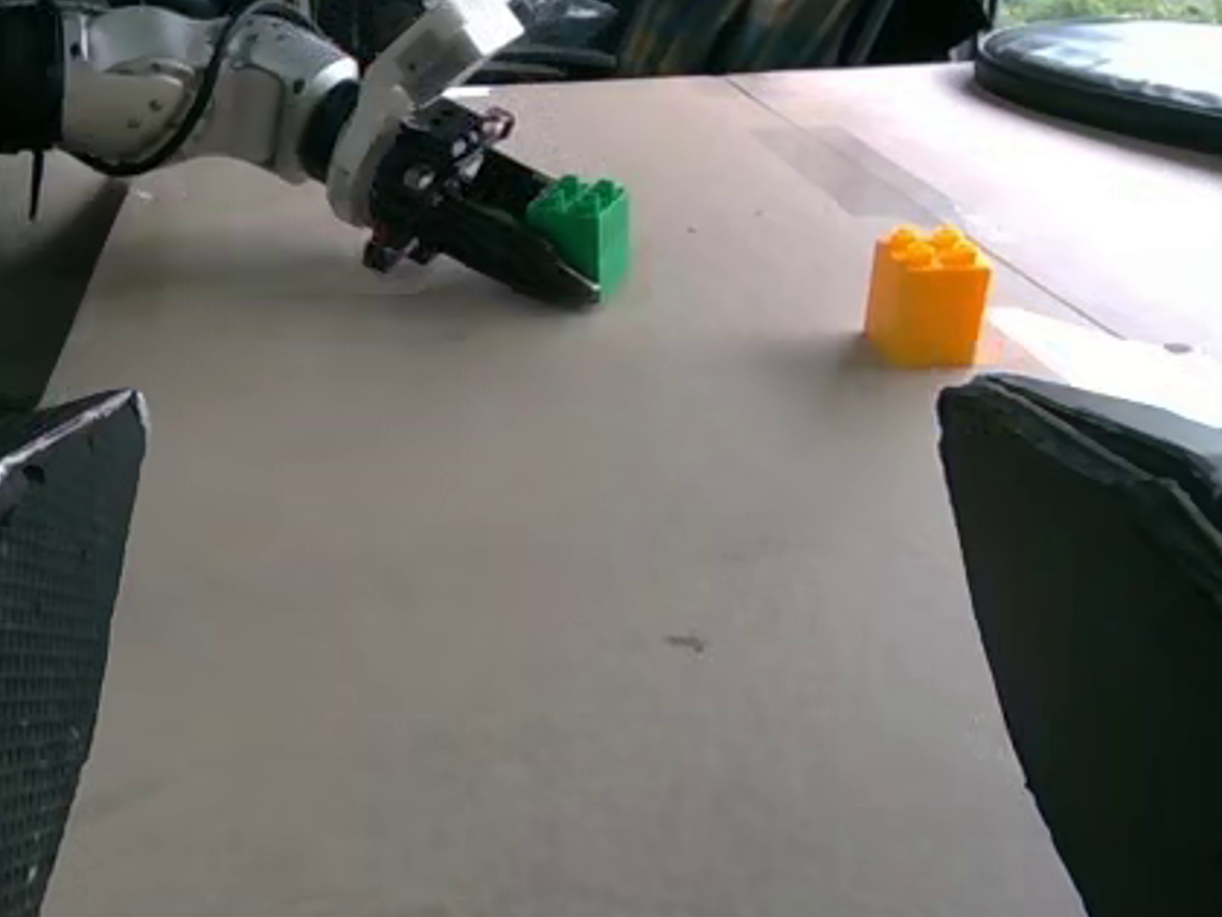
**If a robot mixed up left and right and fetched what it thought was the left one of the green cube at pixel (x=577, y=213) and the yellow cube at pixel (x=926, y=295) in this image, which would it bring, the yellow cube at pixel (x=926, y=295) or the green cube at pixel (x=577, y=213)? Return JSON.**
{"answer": "the yellow cube"}

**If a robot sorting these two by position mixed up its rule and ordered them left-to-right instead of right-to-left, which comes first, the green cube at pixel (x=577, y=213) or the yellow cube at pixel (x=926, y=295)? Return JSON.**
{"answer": "the green cube"}

